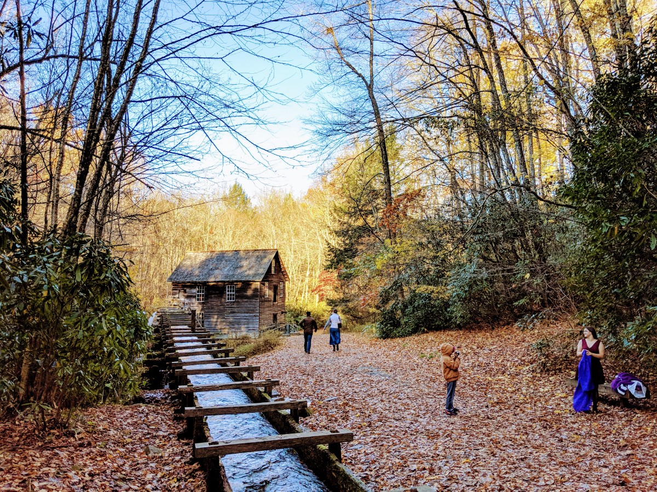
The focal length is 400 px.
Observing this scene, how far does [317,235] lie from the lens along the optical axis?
42.5m

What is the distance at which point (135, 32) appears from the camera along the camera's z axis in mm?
5664

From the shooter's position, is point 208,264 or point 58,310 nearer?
point 58,310

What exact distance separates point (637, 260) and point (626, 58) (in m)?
4.19

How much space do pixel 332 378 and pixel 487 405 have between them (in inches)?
191

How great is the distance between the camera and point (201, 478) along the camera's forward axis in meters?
5.04

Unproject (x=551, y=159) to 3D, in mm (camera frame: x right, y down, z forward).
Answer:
(12482, -4824, 22234)

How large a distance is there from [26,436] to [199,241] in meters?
44.5

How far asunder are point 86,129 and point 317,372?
33.5ft

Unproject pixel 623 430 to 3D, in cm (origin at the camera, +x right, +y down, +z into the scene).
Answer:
(517, 323, 696)

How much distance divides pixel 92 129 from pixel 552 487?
7868 mm

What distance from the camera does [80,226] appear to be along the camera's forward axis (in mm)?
6820

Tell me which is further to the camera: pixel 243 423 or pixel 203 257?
pixel 203 257

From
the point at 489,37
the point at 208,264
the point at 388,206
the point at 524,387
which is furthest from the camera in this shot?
the point at 208,264

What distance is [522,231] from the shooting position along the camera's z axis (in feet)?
48.6

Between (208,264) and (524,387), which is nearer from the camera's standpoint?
(524,387)

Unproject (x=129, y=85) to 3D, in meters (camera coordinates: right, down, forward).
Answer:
(-3.18, -2.57, 6.34)

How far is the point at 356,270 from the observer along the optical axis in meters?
23.0

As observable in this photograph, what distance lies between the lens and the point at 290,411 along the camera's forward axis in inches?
257

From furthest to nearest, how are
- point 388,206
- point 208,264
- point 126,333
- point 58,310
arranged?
point 208,264
point 388,206
point 126,333
point 58,310

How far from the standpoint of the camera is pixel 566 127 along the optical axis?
11.5 meters

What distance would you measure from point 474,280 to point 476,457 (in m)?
10.6

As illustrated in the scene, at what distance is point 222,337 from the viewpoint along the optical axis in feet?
103
